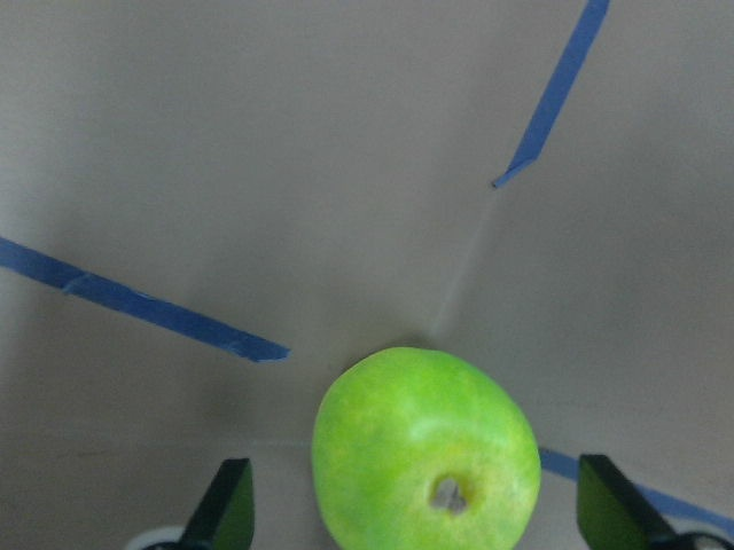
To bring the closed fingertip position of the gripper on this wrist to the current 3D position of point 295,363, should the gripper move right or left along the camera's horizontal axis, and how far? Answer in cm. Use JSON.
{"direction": "left", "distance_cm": 4.2}

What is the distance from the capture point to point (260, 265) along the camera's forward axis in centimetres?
20.6

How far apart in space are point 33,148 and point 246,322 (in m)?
0.097

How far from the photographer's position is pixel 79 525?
8.15 inches

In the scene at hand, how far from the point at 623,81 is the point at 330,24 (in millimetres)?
123

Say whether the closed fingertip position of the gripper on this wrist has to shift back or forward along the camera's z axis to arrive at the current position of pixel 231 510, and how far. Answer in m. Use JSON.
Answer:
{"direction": "back", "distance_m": 0.035}

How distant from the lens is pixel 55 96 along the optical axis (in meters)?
0.186

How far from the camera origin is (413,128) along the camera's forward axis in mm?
209

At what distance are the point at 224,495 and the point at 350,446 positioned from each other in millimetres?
53

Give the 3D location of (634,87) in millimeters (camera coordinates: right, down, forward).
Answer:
(111, -80, 223)

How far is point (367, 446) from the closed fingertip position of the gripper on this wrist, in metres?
0.015

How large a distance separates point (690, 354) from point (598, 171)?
98 millimetres

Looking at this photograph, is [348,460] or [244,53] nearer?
[348,460]

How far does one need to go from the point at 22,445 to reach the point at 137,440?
41 mm

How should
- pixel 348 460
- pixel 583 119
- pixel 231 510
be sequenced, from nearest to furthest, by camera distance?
pixel 231 510
pixel 348 460
pixel 583 119

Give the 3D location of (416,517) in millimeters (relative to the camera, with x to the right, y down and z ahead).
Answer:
(14, 72, 159)

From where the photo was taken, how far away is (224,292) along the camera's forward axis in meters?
0.205

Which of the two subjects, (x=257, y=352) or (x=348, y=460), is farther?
(x=257, y=352)

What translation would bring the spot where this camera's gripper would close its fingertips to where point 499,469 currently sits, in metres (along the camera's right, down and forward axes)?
(0.027, 0.001, 0.003)

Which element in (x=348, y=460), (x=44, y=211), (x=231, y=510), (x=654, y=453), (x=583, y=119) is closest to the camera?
(x=231, y=510)

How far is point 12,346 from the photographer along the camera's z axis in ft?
0.637

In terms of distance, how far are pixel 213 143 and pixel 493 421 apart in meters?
0.139

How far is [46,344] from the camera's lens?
0.196 meters

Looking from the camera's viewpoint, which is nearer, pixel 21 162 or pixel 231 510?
pixel 231 510

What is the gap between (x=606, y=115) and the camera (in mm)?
222

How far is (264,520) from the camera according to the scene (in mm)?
220

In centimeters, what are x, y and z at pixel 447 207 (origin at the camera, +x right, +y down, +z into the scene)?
(3.2, -2.8, 21.6)
